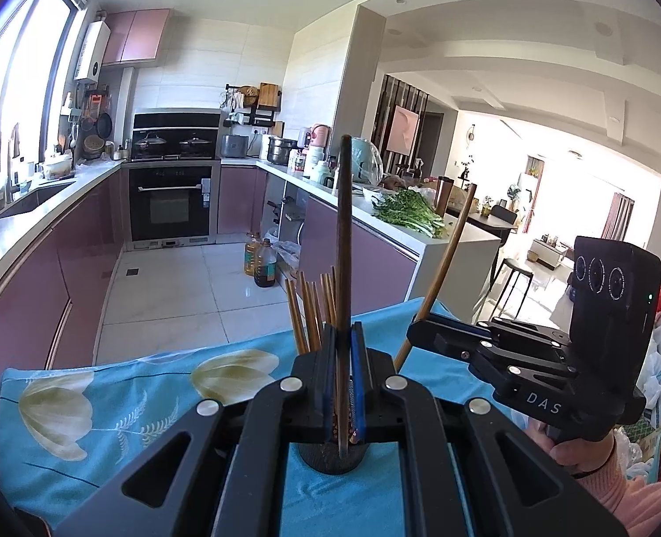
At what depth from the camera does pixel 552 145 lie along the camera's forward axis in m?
3.52

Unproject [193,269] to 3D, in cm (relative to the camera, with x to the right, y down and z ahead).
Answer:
(-106.5, 1.5, 192.0)

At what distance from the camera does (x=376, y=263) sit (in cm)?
101.2

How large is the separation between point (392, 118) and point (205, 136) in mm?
2492

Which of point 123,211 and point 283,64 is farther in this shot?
point 283,64

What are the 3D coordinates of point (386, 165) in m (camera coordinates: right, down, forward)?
(0.798, -1.483, 3.654)

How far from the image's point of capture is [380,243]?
38.47 inches

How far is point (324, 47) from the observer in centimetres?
168.2

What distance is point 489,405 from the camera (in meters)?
0.06

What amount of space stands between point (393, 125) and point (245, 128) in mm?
2039

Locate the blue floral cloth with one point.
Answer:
[118, 400]

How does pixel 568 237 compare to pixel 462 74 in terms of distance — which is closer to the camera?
pixel 462 74

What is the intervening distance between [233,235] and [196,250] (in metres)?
0.39

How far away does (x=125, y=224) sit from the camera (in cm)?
180.1

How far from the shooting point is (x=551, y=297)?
3001 mm

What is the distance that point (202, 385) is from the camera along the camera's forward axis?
0.31m

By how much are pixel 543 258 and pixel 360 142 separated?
402.6 cm
